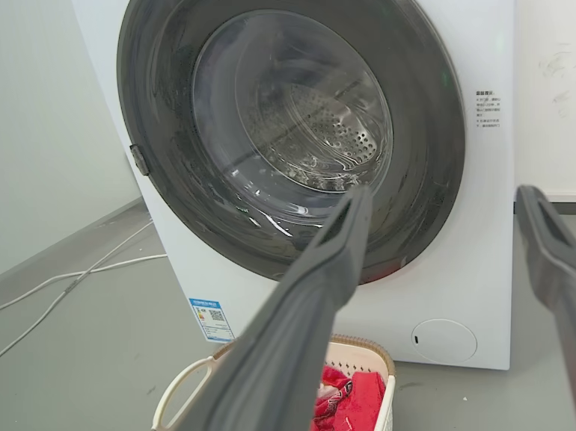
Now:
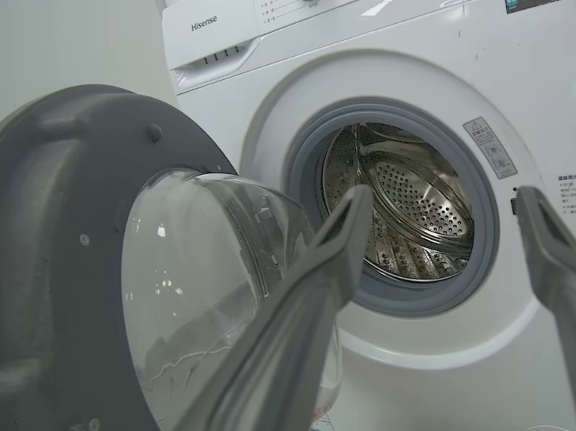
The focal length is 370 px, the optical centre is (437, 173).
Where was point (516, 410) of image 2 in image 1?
[417, 309]
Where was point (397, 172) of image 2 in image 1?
[314, 93]
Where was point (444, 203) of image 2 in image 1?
[361, 130]
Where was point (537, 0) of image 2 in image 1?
out of view
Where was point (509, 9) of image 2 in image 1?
out of view
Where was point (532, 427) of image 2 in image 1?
[430, 324]
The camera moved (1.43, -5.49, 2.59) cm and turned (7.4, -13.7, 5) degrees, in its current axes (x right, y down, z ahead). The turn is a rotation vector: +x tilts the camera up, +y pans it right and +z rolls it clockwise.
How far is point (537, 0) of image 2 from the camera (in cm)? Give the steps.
Match in image 1: out of view, so can't triangulate
Depth by eye ≈ 36.4 cm
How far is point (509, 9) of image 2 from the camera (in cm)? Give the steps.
Match in image 1: out of view, so can't triangulate
Depth by eye ≈ 37.5 cm
